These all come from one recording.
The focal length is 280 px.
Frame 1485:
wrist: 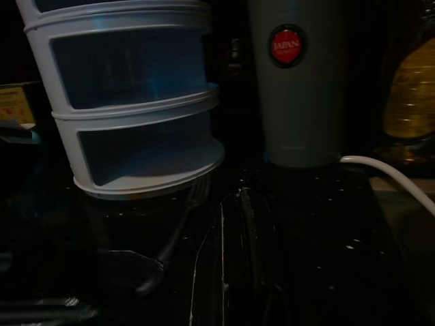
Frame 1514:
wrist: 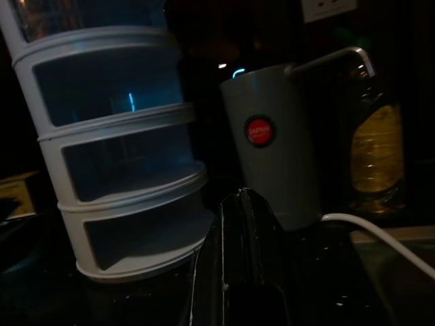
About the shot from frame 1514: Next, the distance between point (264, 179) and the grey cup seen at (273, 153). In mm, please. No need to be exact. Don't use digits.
forty-two millimetres

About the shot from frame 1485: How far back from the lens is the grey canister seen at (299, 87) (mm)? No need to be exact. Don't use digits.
three hundred thirty-two millimetres

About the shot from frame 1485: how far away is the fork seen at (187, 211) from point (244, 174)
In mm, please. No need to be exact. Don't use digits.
one hundred seven millimetres

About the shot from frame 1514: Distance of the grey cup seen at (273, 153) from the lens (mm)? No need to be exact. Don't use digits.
three hundred ninety-two millimetres

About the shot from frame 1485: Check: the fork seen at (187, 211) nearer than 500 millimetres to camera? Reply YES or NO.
YES

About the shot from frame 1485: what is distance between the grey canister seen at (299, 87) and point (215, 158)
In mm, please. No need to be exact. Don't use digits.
one hundred fifty-two millimetres

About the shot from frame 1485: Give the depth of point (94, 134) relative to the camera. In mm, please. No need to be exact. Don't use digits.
three hundred fifty-seven millimetres

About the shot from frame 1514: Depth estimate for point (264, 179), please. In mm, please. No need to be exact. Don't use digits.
four hundred nine millimetres

